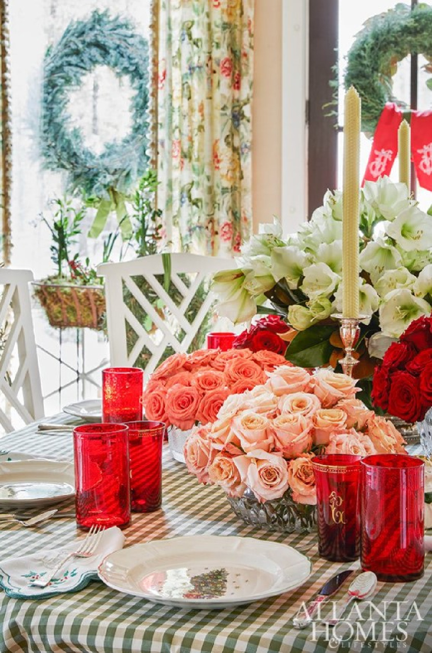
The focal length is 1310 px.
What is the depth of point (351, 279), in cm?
181.5
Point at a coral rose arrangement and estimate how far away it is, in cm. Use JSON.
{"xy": [286, 434], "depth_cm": 162.5}
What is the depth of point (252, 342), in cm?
218.9
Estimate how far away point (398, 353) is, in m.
1.767
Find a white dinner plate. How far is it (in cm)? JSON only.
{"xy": [206, 570], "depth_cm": 154.7}
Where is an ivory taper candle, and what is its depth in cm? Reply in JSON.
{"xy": [351, 204], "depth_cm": 180.7}
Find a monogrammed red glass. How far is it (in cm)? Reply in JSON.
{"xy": [393, 516], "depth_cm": 148.8}
